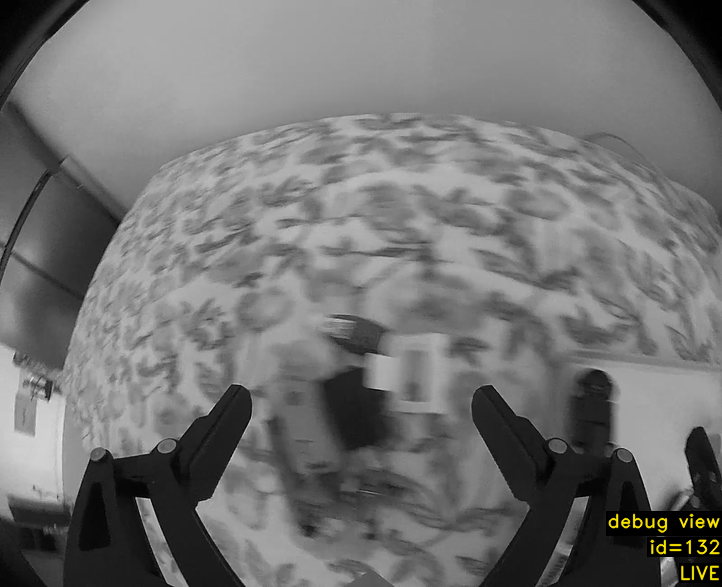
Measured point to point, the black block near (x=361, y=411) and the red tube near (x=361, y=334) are 2.3in apart.
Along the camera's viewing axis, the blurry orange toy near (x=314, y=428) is 7.0in out.
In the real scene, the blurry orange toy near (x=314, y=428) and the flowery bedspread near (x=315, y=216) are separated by 8.2in, point to point.
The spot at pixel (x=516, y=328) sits 7.2in from the camera.
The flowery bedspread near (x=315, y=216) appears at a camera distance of 11.0in.
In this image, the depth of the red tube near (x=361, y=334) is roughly 7.8in.
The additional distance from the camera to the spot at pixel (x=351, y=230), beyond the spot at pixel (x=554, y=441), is 7.4in.
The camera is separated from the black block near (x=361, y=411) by 6.4in.
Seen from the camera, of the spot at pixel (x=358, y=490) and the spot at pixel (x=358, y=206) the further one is the spot at pixel (x=358, y=206).
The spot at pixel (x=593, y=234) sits 7.3in from the camera.
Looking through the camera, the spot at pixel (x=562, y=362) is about 5.7in away.
